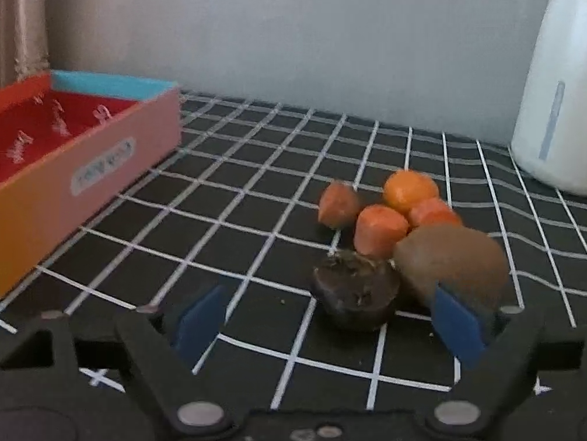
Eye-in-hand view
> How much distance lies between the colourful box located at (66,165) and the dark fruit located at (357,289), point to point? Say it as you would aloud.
Eighteen centimetres.
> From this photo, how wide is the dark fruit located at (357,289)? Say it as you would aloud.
Four centimetres.
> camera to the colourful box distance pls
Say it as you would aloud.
Twenty-two centimetres.
